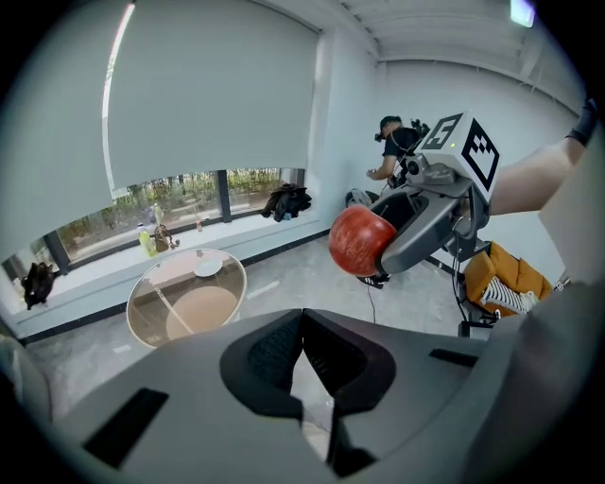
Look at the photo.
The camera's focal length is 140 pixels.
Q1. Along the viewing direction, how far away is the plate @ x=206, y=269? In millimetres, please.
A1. around 670 mm

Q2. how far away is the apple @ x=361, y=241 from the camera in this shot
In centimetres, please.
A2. around 12 cm

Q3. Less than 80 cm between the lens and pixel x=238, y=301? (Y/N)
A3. Y

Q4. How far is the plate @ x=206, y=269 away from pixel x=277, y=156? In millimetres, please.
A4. around 1248 mm

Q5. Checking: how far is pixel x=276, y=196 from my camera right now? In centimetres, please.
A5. around 159 cm

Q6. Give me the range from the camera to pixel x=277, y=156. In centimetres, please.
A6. around 133 cm

